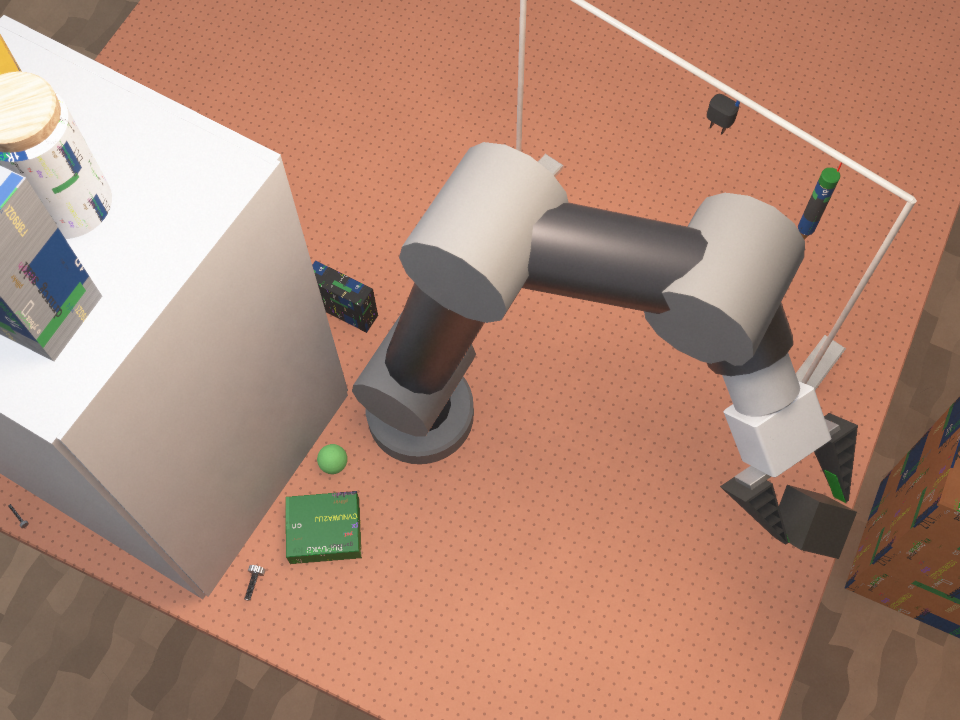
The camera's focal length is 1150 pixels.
### What's the 3D distance point 601,30 to the marker at 818,201?
1) 0.66 meters
2) 0.36 meters
1

### How far from the camera would you say the marker at 818,201 is?
1) 1.07 meters
2) 0.52 meters
1

### Which is the far one, the jar at 51,154 or point 601,30?
1) the jar at 51,154
2) point 601,30
2

### Range to the ball at 332,459?
1) 1.32 meters
2) 1.91 meters
1

### Could you estimate how far the cube at 815,521 is from the camera?
1) 0.51 meters
2) 1.02 meters
2

### Nearer to camera: point 463,361, or point 573,64?
1) point 463,361
2) point 573,64
1

